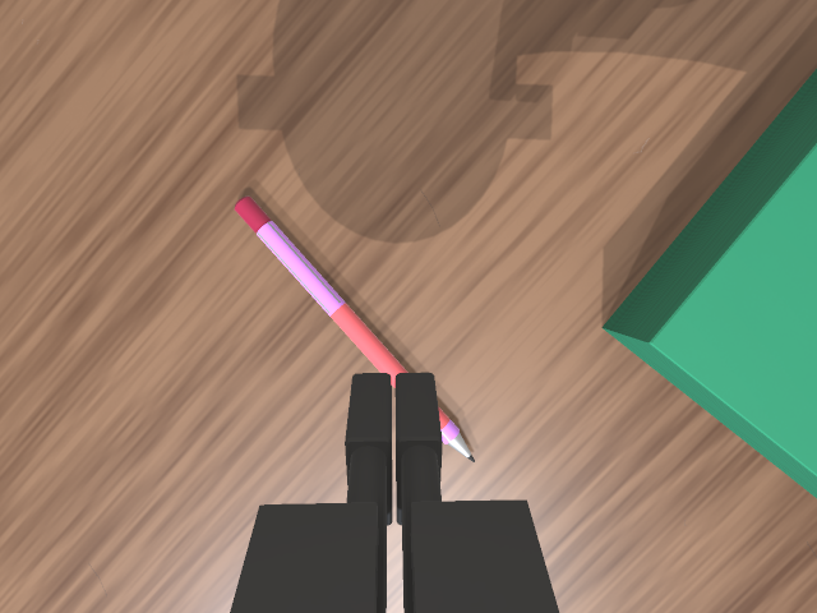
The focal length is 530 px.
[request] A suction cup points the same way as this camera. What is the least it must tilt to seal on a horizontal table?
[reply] 4 degrees
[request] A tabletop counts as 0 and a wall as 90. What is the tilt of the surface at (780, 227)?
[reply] 0 degrees
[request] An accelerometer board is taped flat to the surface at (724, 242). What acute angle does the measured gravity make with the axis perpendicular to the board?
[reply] 89 degrees
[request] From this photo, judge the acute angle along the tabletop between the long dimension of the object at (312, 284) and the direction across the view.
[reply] 48 degrees
